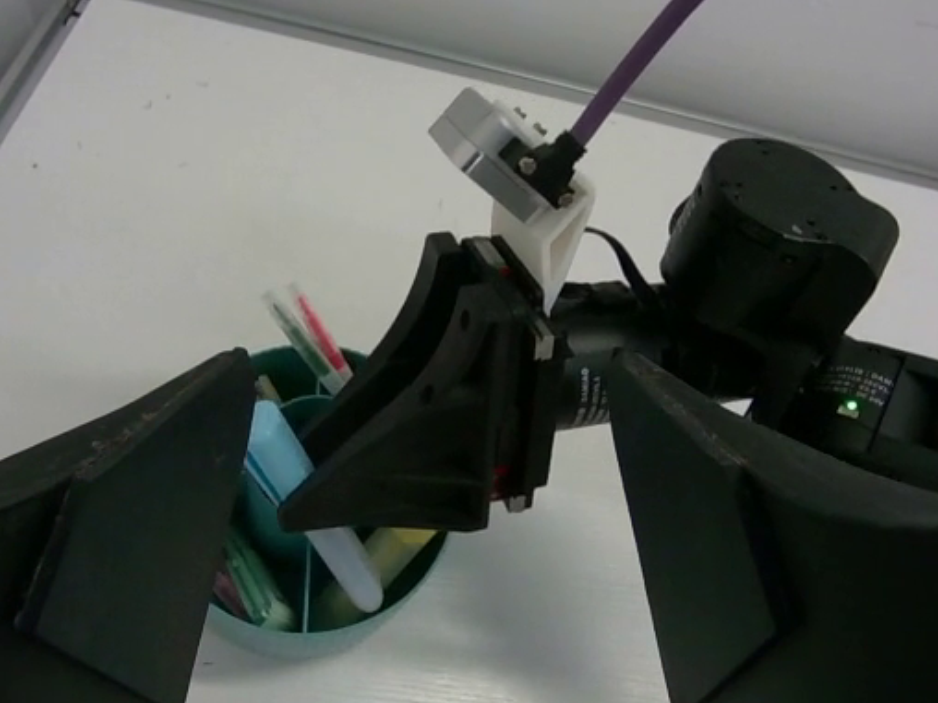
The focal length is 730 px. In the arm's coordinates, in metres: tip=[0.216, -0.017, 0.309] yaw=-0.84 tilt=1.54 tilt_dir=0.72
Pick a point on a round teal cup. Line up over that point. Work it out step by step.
Round teal cup: pixel (288, 554)
Where the gripper would land: (313, 632)
Gap right in the image ~ -0.016 m
Gap up in the image ~ 0.033 m
Image right, in the arm's axes = (cos(yaw), sin(yaw)) = (cos(-0.84), sin(-0.84)) = (0.667, -0.745)
Image up, in the arm's axes = (-sin(yaw), cos(yaw)) = (0.745, 0.667)
Move = gap right * image right + gap up * image up = -0.016 * (0.667, -0.745) + 0.033 * (0.745, 0.667) = (0.014, 0.034) m
New position = tip + move = (0.216, -0.017) + (0.014, 0.034) = (0.230, 0.017) m
Distance to move = sqrt(0.014**2 + 0.034**2) = 0.037 m
Lined up before the move (within 0.02 m)? 0.037 >= 0.02, so no
